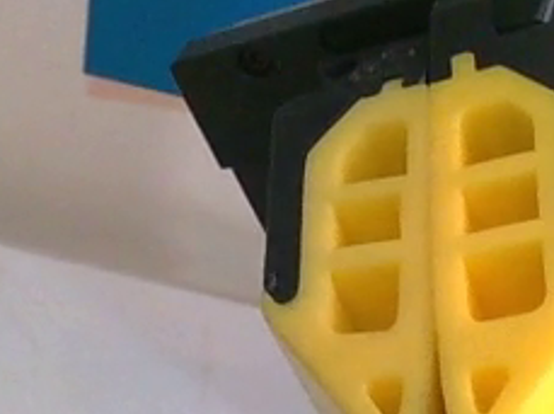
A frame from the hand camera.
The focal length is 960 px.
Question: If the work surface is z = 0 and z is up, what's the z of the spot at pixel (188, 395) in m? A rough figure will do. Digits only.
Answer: 0.00

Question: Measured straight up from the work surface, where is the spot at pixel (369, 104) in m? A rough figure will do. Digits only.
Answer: 0.37

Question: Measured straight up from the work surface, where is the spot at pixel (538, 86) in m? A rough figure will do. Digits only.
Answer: 0.39

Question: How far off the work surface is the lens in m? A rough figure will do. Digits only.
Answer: 0.43

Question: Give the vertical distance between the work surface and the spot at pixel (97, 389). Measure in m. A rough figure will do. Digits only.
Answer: 0.00

